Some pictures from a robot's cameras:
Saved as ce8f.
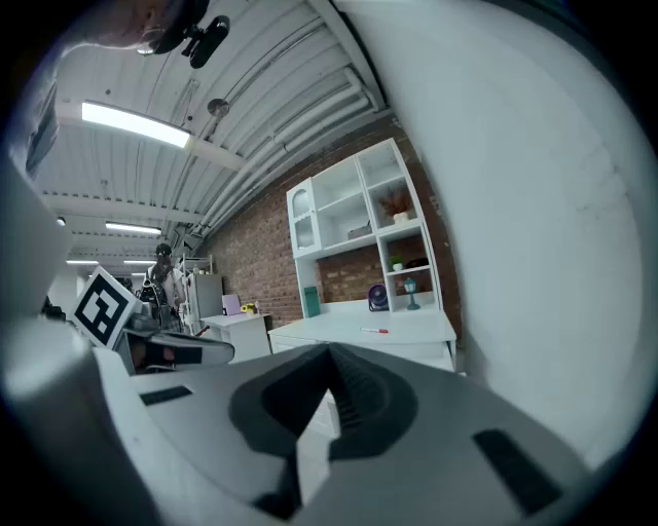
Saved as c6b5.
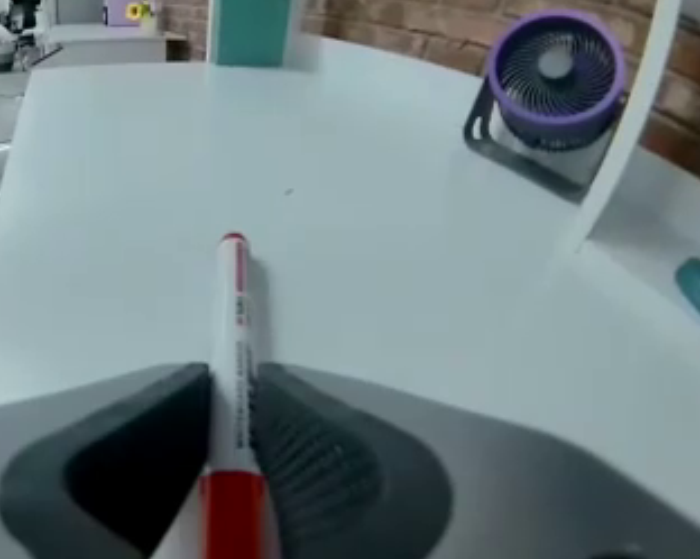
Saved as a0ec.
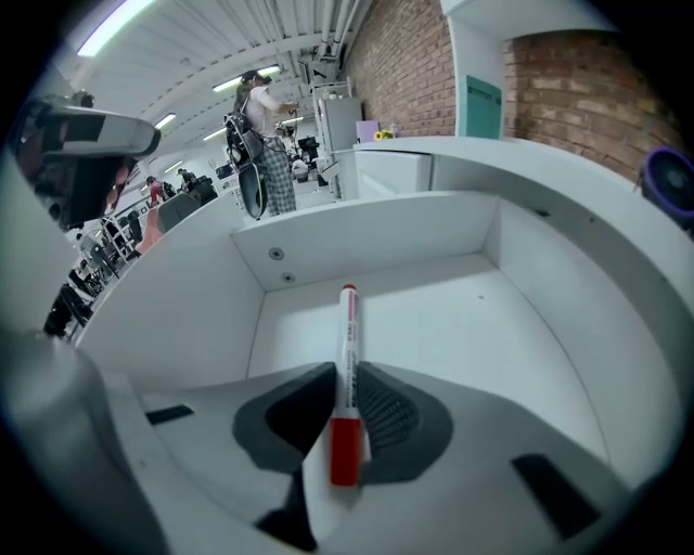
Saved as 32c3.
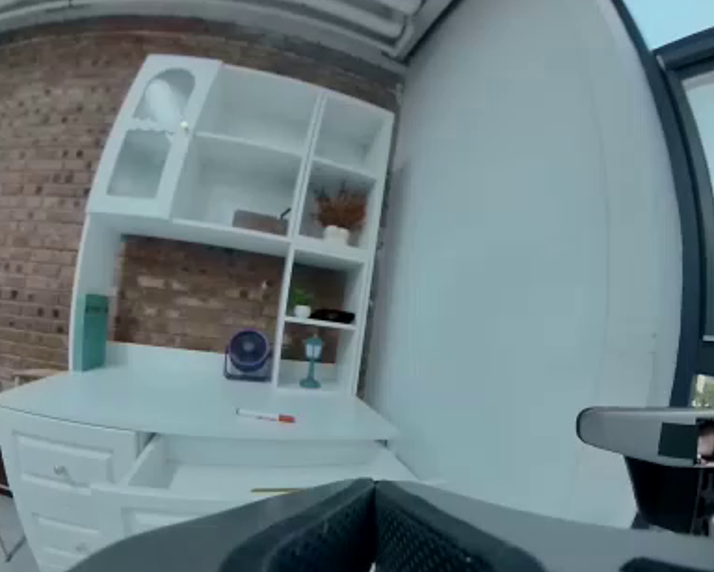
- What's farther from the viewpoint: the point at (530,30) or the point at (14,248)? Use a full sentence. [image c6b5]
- Between the point at (530,30) and the point at (14,248), the greater distance from the camera belongs to the point at (530,30).
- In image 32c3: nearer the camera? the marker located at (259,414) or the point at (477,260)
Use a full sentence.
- Between the marker located at (259,414) and the point at (477,260), the lens is nearest to the marker located at (259,414).
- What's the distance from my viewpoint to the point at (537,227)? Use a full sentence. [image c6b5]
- The point at (537,227) appears at a camera distance of 0.28 m.
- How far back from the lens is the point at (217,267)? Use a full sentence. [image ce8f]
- The point at (217,267) lies at roughly 2.79 m from the camera.
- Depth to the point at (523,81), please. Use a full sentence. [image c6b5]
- The point at (523,81) lies at roughly 0.35 m from the camera.
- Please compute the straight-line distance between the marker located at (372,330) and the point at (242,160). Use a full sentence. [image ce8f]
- The direct distance between the marker located at (372,330) and the point at (242,160) works out to 2.42 m.
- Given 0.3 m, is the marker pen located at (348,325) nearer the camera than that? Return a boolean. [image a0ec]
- true
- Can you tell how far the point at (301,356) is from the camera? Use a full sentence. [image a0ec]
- The distance from the camera to the point at (301,356) is 0.12 m.
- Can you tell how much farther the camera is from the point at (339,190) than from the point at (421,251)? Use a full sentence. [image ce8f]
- Behind the point at (421,251), at a greater camera distance, sits the point at (339,190), by 0.31 m.
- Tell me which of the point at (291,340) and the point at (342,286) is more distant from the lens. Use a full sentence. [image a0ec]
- Of the point at (291,340) and the point at (342,286), the one farther from the camera is the point at (342,286).
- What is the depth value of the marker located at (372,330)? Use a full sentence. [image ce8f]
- The marker located at (372,330) sits 0.67 m from the camera.
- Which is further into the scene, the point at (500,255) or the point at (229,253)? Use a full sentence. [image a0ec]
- Of the point at (500,255) and the point at (229,253), the more distant from the viewpoint is the point at (500,255).
